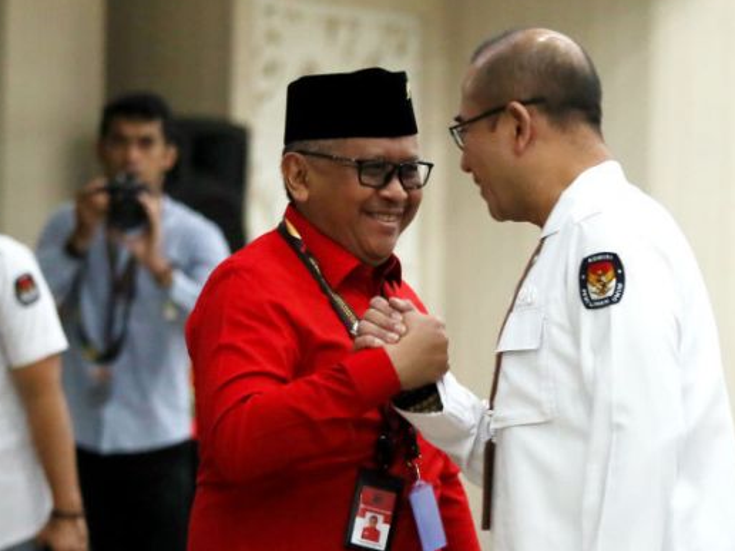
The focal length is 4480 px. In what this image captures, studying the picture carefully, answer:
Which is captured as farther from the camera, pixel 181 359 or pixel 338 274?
pixel 181 359

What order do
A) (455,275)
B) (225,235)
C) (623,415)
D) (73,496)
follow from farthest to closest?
(455,275)
(225,235)
(73,496)
(623,415)

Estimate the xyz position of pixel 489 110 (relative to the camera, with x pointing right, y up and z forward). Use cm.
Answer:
(16, 22, 592)

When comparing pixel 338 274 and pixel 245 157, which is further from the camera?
pixel 245 157

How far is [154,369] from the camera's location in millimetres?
12429

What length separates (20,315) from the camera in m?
9.92

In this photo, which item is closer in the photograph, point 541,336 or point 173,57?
point 541,336

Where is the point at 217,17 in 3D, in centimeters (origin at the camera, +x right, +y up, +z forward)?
(-58, 100, 1747)

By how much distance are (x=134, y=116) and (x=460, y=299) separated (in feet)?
25.1

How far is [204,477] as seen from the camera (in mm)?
6547

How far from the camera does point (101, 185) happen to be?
1242cm

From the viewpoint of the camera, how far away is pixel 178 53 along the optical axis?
17543 millimetres

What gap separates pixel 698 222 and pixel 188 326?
1339 cm

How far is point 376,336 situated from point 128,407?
623cm

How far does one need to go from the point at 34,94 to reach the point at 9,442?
19.5 ft

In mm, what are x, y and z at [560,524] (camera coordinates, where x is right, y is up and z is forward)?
(245, -317, 5692)

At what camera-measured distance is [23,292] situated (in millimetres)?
9950

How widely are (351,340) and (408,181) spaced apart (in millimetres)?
252

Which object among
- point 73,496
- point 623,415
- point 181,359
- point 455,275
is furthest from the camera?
point 455,275

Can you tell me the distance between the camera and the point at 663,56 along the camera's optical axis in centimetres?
1988

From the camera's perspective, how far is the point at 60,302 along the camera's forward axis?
492 inches

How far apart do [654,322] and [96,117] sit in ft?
36.1

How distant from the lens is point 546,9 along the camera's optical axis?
2025cm
